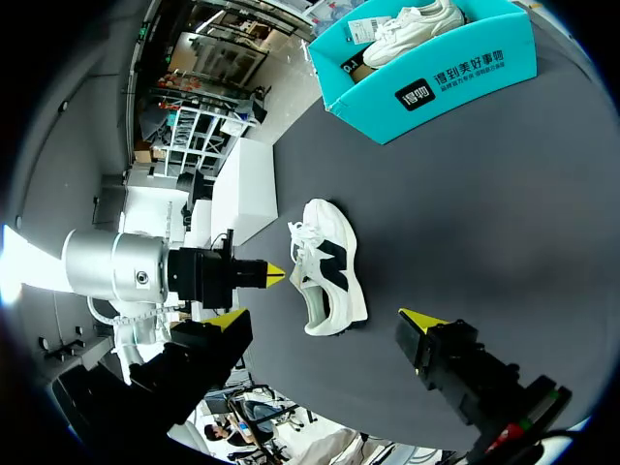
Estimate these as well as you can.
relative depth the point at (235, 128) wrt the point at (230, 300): 266.4 cm
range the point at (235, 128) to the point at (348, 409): 382.6 cm
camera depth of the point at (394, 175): 35.5 cm
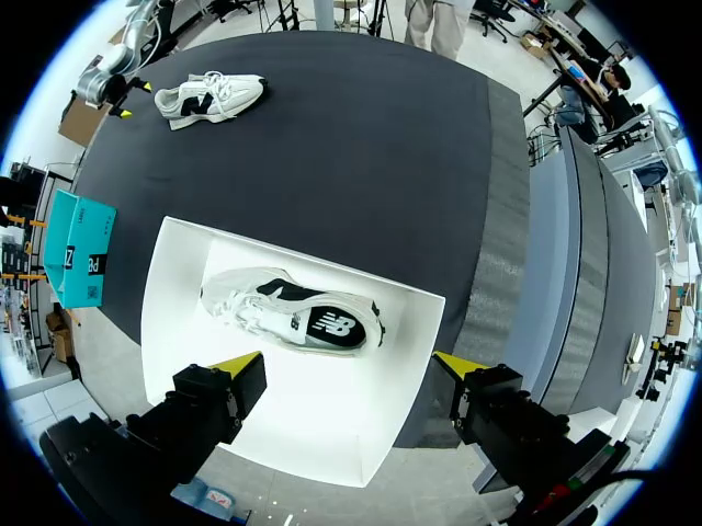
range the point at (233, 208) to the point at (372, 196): 25.6 cm
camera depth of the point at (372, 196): 38.6 cm
